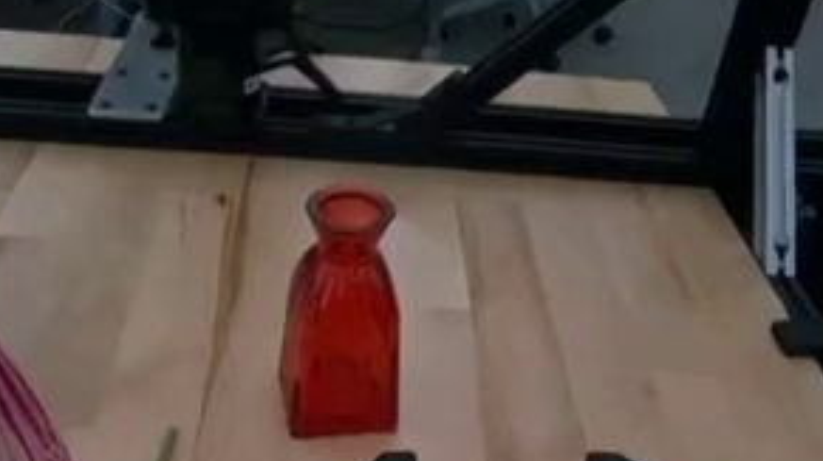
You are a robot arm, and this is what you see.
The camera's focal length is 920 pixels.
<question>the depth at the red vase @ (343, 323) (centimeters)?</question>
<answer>40.2 cm or so.</answer>
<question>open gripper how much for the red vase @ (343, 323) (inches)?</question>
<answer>1.9 in or so.</answer>
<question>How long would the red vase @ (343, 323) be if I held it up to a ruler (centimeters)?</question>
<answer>Best guess, 11.6 cm.</answer>
